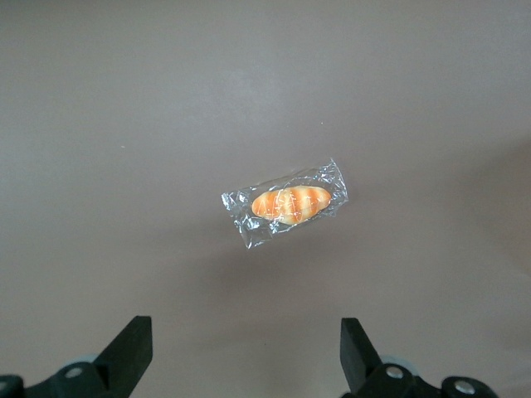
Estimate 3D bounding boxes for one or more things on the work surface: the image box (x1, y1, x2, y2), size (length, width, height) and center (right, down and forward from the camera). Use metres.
1. plastic wrapped bread roll: [252, 186, 331, 226], [0.126, 0.061, 0.026], [0.044, 0.010, 0.552] m

